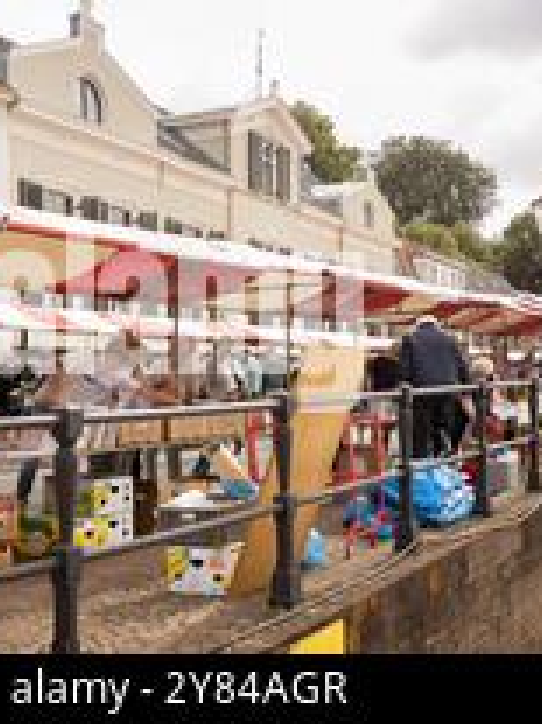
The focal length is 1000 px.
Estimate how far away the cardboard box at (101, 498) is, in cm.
582.8
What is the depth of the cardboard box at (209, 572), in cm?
482.4
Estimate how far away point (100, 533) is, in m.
5.785
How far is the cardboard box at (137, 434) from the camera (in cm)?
663.5
